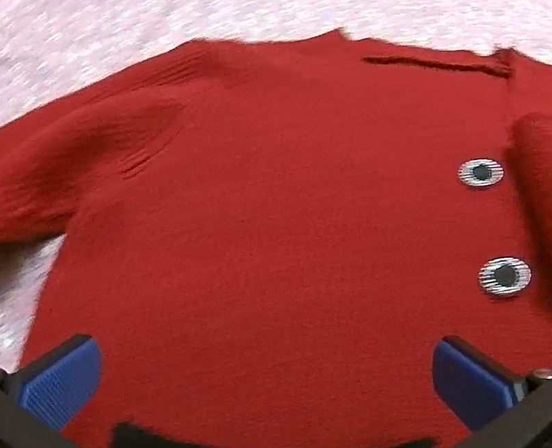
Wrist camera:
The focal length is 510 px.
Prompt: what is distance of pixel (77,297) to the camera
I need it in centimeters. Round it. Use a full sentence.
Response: Pixel (77,297) appears at a camera distance of 21 cm.

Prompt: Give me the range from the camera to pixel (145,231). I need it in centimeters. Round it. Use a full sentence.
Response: Seen from the camera, pixel (145,231) lies at a depth of 24 cm.

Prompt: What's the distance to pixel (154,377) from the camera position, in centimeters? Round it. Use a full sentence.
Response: Pixel (154,377) is at a depth of 19 cm.

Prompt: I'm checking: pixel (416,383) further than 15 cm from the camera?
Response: yes

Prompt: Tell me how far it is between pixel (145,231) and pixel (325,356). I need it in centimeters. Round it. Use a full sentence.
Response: Pixel (145,231) and pixel (325,356) are 10 cm apart.

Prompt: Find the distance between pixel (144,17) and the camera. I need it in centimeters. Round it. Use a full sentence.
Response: The distance from the camera to pixel (144,17) is 44 cm.

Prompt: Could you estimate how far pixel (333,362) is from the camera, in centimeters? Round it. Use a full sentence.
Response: From the viewpoint of this photo, pixel (333,362) is 20 cm away.

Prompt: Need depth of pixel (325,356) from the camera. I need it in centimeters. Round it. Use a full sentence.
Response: The depth at pixel (325,356) is 20 cm.

